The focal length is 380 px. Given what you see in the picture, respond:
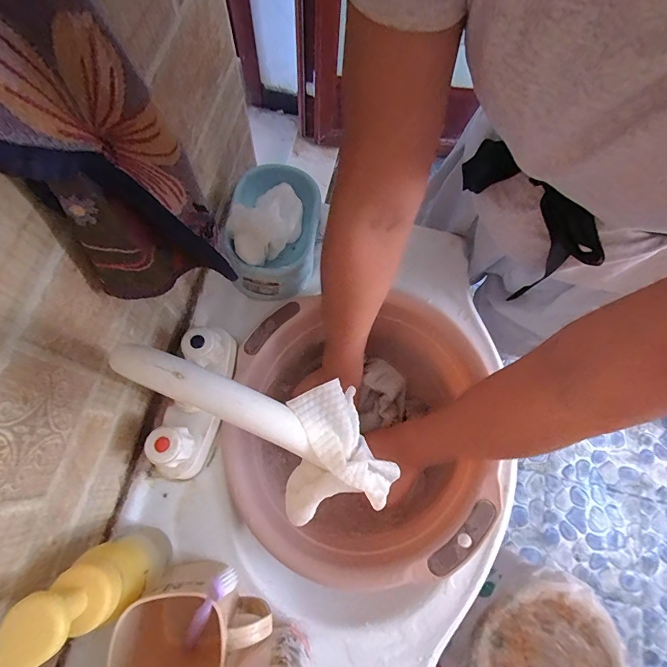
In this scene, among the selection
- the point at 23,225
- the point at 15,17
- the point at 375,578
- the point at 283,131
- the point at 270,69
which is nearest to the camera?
the point at 15,17

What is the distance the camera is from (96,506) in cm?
36.3

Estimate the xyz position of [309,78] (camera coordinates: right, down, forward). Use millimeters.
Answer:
(-80, -844, 1254)

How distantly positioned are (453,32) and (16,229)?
10.84 inches

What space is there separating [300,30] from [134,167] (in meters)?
1.20

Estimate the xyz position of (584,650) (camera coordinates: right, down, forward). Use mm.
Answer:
(447, 565, 674)

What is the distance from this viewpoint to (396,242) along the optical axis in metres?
0.34

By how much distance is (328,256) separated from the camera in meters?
0.36

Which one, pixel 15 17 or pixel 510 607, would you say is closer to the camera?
pixel 15 17

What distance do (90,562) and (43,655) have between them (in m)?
0.07

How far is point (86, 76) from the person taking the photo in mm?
172

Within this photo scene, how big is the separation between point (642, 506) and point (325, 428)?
1416mm

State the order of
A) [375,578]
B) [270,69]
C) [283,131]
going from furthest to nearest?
[283,131]
[270,69]
[375,578]

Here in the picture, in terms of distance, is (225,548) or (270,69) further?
(270,69)

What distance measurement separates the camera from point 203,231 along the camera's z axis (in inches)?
11.83

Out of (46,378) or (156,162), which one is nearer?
(156,162)

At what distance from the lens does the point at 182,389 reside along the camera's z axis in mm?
187

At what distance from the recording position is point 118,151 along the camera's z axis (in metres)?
0.21

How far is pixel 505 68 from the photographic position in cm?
21.0

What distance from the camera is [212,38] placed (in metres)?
0.39

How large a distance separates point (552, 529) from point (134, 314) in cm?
127.9

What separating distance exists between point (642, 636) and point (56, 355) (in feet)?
5.09

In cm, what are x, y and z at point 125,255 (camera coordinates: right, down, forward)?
(-14.1, -5.2, 25.6)
